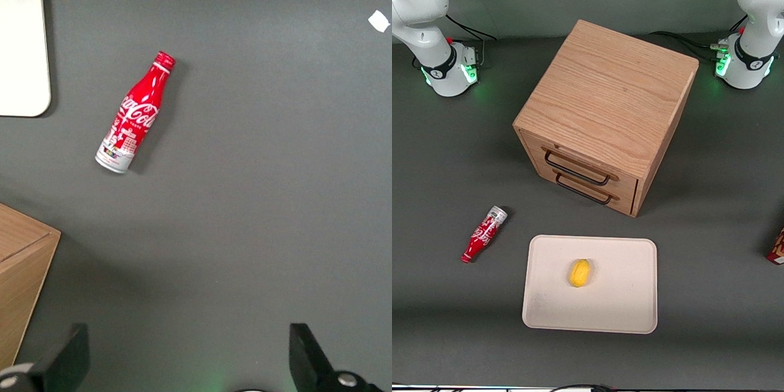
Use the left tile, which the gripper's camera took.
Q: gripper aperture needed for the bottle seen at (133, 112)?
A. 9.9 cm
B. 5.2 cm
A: B.
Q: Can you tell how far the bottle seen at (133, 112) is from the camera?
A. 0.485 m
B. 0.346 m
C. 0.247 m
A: A.
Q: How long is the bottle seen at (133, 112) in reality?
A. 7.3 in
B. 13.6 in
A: A.
